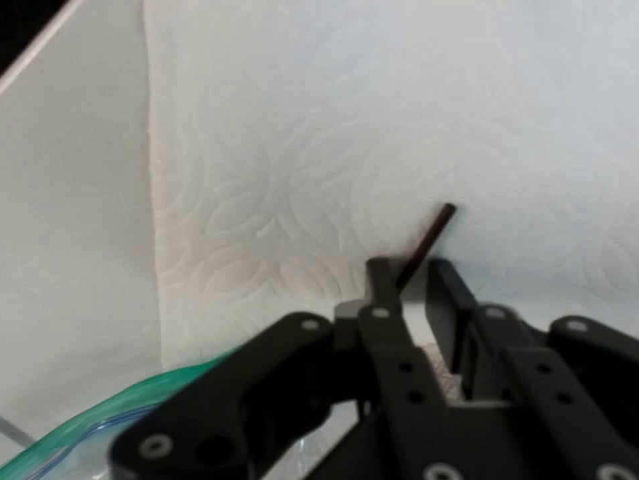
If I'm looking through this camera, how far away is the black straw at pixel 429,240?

The estimated depth of the black straw at pixel 429,240 from the camera is 16.2 centimetres.

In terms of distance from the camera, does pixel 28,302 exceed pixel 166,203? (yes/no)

Yes.

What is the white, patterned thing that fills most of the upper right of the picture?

It looks like a paper towel with an embossed pattern.

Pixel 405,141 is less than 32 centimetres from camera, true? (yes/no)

Yes.

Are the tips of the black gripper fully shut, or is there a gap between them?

There is a gap between the gripper tips.

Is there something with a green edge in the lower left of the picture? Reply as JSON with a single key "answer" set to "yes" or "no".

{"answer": "yes"}

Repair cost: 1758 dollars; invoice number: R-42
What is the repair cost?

The repair cost is 1758 dollars.

